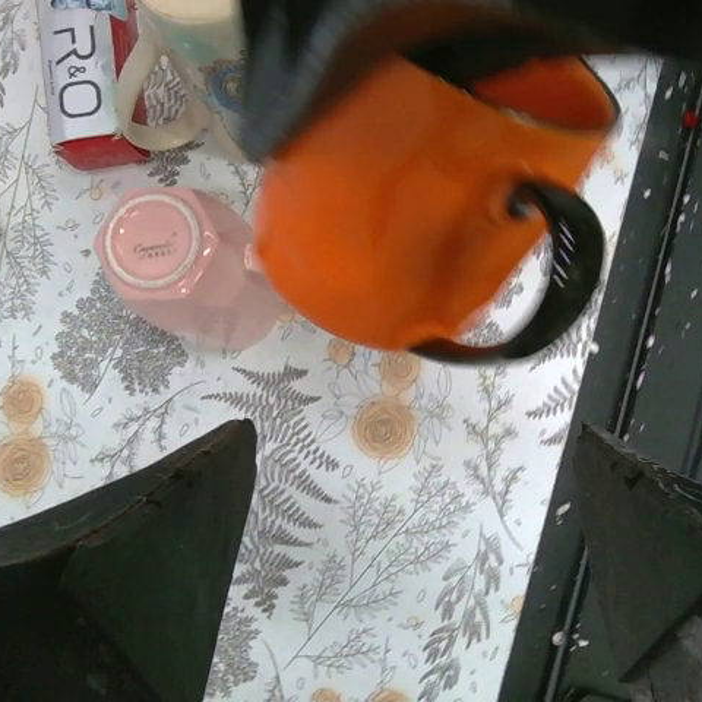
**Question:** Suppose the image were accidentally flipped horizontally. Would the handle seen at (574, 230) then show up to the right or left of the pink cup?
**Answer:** left

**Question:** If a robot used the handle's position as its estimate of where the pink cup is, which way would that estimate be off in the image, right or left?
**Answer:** right

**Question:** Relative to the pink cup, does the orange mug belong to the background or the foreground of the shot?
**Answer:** the foreground

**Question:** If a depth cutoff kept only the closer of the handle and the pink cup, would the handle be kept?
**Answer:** yes

